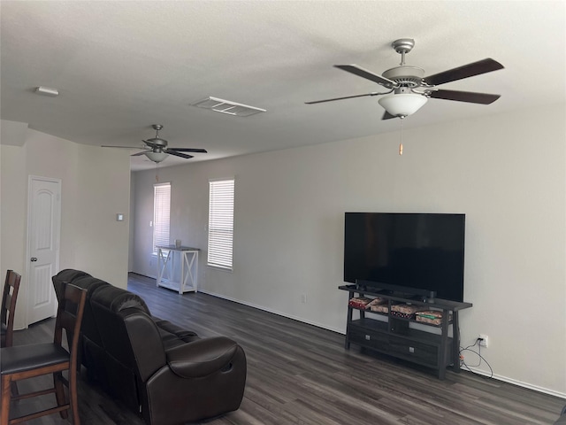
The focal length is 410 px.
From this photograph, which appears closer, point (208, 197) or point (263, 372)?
point (263, 372)

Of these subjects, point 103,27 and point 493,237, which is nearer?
point 103,27

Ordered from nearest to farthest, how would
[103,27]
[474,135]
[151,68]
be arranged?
[103,27]
[151,68]
[474,135]

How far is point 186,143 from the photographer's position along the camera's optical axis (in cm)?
623

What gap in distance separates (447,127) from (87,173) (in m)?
5.52

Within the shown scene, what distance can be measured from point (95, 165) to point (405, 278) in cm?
526

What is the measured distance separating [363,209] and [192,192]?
443 centimetres

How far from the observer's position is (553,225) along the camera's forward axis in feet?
12.4

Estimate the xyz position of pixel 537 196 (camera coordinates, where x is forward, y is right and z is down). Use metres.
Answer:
(3.89, 2.40, -0.15)

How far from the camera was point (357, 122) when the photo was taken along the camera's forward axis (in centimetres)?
461

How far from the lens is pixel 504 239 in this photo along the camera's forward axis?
4.09m

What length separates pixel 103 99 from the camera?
3910mm

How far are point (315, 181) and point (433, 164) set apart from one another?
1.85 metres

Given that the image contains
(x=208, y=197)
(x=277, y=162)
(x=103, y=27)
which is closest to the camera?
(x=103, y=27)

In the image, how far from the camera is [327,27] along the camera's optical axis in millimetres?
2371

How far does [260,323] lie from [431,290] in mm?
2645

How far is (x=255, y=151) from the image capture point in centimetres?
686

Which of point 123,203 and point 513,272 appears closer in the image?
point 513,272

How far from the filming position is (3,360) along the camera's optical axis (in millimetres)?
2602

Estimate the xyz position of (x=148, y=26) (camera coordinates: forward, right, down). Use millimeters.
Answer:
(2385, -780, -1077)

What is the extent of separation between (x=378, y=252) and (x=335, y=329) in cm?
146

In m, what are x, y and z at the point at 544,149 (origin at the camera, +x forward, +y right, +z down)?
(3.86, 2.45, -0.59)

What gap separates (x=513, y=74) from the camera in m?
3.06
